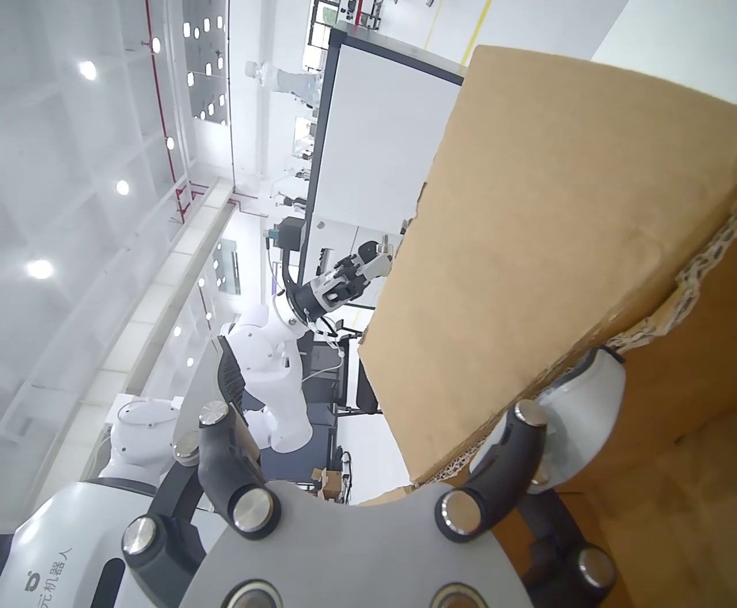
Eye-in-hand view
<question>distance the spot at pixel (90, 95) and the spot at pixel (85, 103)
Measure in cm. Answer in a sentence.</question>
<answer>Taking depth into account, the spot at pixel (90, 95) and the spot at pixel (85, 103) are 12.7 cm apart.</answer>
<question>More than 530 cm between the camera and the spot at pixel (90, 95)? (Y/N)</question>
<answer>N</answer>
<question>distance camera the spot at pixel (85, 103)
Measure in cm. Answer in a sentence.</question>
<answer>The estimated depth of the spot at pixel (85, 103) from the camera is 301.7 cm.</answer>
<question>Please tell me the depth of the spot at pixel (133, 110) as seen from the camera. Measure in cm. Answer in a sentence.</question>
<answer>The spot at pixel (133, 110) is at a depth of 364.7 cm.</answer>
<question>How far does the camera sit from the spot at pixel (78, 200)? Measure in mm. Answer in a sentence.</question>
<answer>The camera sees the spot at pixel (78, 200) at a depth of 3257 mm.</answer>
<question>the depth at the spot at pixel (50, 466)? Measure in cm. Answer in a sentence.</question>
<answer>Seen from the camera, the spot at pixel (50, 466) lies at a depth of 290.2 cm.</answer>
